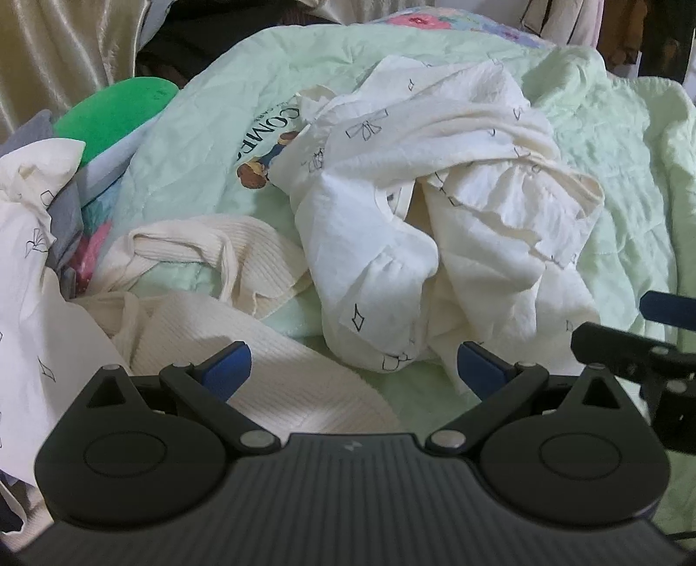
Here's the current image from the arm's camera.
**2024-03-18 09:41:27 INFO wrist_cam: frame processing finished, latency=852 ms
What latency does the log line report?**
852 ms

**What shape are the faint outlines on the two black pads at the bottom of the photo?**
They are oval.

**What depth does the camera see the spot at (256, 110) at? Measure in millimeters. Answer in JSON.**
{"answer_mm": 326}

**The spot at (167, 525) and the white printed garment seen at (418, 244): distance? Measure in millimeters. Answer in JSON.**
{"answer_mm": 154}

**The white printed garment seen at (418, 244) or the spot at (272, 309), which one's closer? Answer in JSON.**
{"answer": "white printed garment seen at (418, 244)"}

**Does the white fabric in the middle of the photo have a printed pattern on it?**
Yes, it has small dark line drawings printed on it.

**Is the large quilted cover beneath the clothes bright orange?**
No, the quilted cover is pale green.

